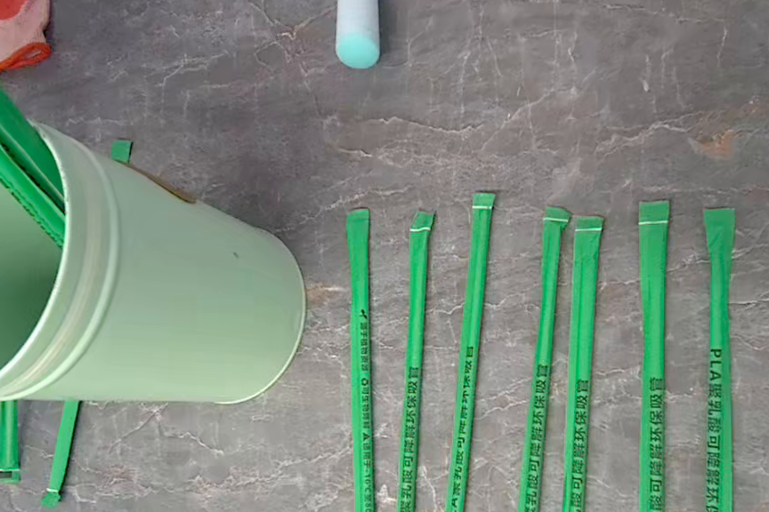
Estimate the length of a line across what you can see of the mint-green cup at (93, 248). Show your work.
Actual size: about 10.0 cm
Opposite edges: (93, 400), (94, 152)
Size in the image = sqrt((94 - 93)^2 + (400 - 152)^2) = 248 px
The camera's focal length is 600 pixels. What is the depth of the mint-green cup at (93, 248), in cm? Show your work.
Depth = focal length * actual size / size in the image = 600 * 10.0 / 248 = 24.2 cm
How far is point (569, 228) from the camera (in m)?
0.321
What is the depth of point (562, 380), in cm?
31.2
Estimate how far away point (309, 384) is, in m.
0.357
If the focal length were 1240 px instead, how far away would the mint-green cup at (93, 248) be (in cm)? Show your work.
Depth = focal length * actual size / size in the image = 1240 * 10.0 / 248 = 50.0 cm
